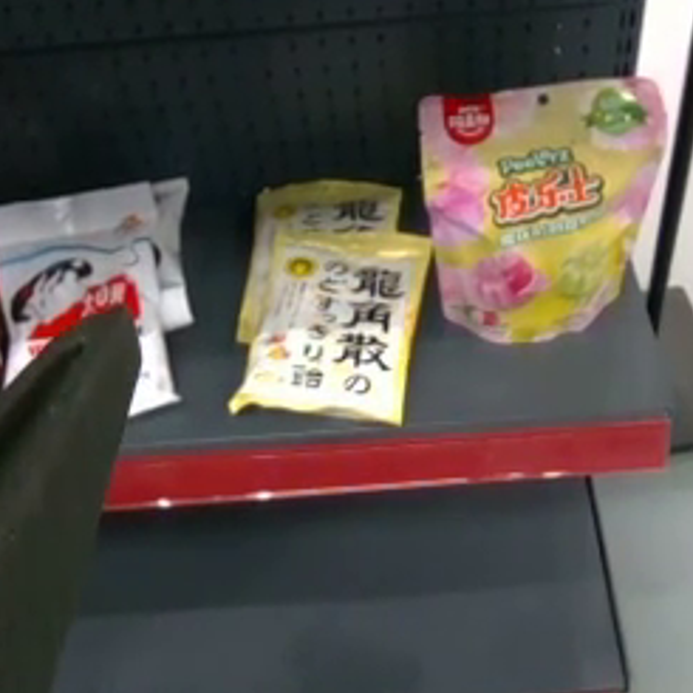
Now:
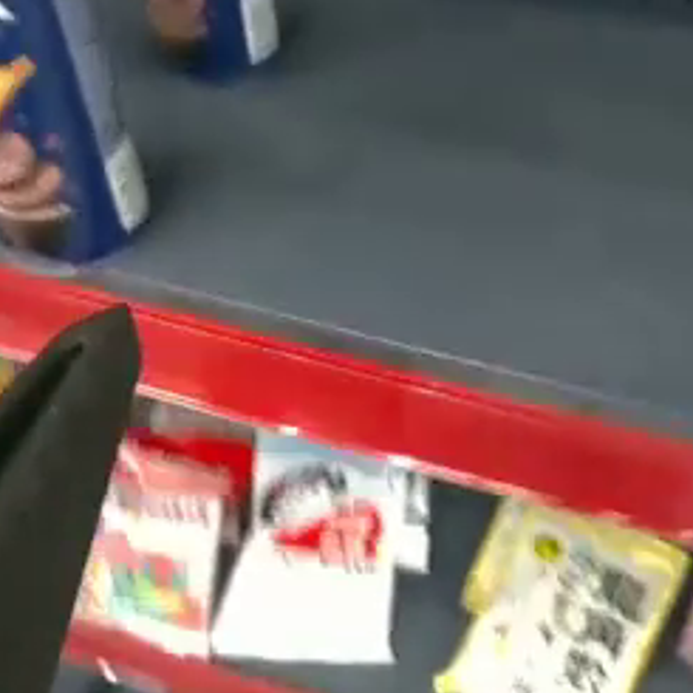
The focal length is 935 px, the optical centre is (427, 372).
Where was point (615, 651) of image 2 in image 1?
[385, 324]
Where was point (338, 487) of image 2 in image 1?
[84, 273]
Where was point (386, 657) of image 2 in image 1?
[171, 398]
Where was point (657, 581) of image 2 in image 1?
[409, 266]
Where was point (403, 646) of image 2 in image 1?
[186, 388]
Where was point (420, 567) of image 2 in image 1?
[185, 319]
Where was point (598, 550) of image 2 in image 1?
[348, 257]
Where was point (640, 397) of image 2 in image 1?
out of view
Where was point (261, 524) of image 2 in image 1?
[17, 327]
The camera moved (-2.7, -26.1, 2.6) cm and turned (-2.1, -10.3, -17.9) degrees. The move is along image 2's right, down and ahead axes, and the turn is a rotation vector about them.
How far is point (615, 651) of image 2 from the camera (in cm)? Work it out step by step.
Same point in image 1: (385, 324)
Lens distortion: small
With the camera's turn undone = (385, 324) rotated by (2.1, 10.3, 17.9) degrees = (574, 305)
Parallax in y = 305 - 651 = -346 px
Pixels from centre = 305 - 372 = -67 px
Depth = (focal length · move down - pixels from centre · move ahead) / parallax = (935 · (-26.1) - (-67) · 2.6) / (-346) = (-24403.5 - (-174.2)) / (-346) = -24229.3 / (-346) = 70.0 cm
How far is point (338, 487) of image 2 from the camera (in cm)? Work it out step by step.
Same point in image 1: (84, 273)
Lens distortion: small
With the camera's turn undone = (84, 273) rotated by (2.1, 10.3, 17.9) degrees = (310, 172)
Parallax in y = 172 - 487 = -315 px
Pixels from centre = 172 - 372 = -200 px
Depth = (focal length · move down - pixels from centre · move ahead) / parallax = (935 · (-26.1) - (-200) · 2.6) / (-315) = (-24403.5 - (-520)) / (-315) = -23883.5 / (-315) = 75.8 cm
